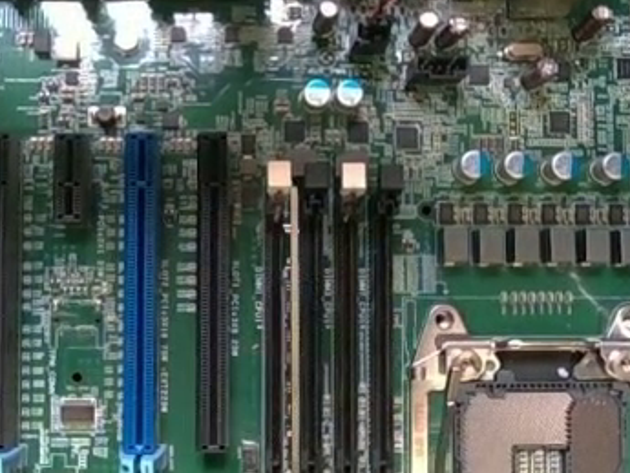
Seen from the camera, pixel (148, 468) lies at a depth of 19 cm.
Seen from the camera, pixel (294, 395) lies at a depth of 21 cm.
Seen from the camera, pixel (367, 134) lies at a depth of 22 cm.
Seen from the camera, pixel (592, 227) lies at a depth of 22 cm.
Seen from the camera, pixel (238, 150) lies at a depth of 21 cm.
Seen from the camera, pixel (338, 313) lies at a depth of 21 cm.
